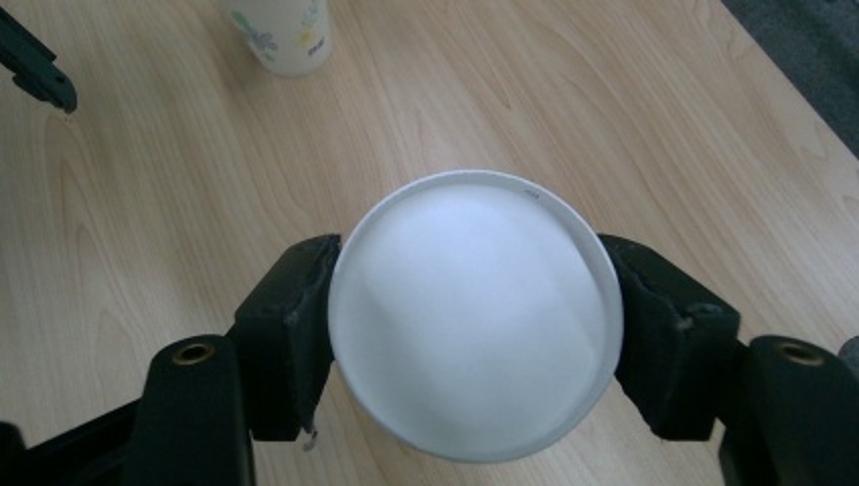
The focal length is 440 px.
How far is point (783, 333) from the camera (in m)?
0.255
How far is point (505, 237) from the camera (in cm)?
8.5
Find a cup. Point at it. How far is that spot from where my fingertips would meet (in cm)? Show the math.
Where the fingertips would meet: at (462, 276), depth: about 11.2 cm
Cup: at (284, 25), depth: about 25.5 cm
Ahead = object depth - fingertip depth = 25.5 - 11.2 = 14.3 cm
Right of the fingertips: about -9.2 cm
Down from the fingertips: about -13.6 cm
Distance = sqrt(ahead^2 + right^2 + down^2) = sqrt(14.3^2 + (-9.2)^2 + (-13.6)^2) = 21.8 cm
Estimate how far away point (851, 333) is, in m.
0.255
